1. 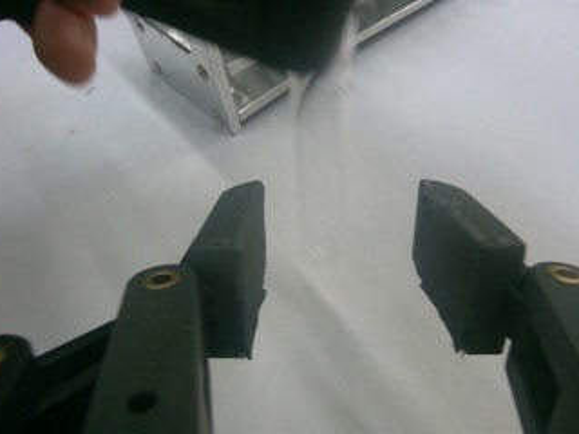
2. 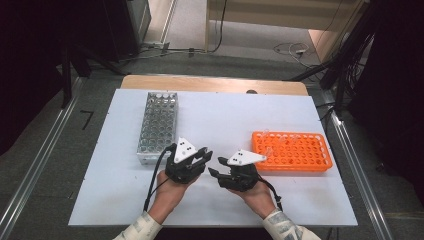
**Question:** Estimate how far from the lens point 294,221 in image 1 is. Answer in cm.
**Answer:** 19.2

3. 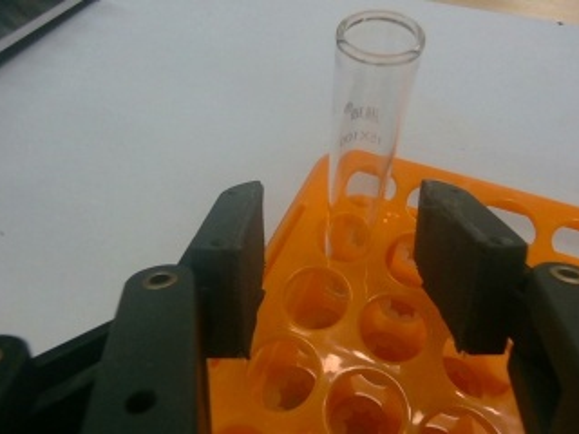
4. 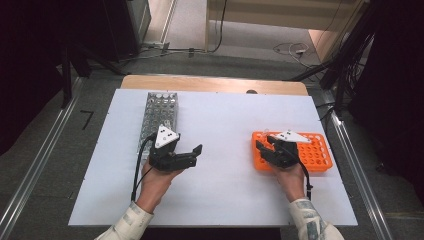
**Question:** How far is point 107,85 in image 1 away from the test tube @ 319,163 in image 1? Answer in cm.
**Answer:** 16.7

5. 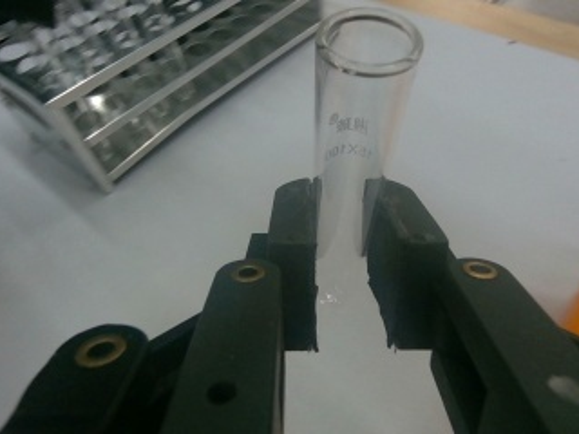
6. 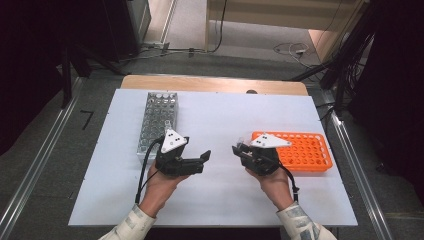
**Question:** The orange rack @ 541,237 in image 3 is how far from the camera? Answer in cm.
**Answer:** 11.4

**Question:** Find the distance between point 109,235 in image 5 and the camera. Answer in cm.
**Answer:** 24.5

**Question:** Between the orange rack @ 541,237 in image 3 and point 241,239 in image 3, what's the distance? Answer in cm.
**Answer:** 9.3

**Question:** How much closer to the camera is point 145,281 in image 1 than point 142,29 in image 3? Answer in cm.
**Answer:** 22.7

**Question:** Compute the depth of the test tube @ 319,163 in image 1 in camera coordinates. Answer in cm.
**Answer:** 21.2

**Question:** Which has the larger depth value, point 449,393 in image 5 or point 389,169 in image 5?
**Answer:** point 389,169 in image 5

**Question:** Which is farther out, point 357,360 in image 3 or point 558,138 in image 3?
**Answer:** point 558,138 in image 3

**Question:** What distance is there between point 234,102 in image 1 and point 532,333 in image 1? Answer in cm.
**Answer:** 18.9

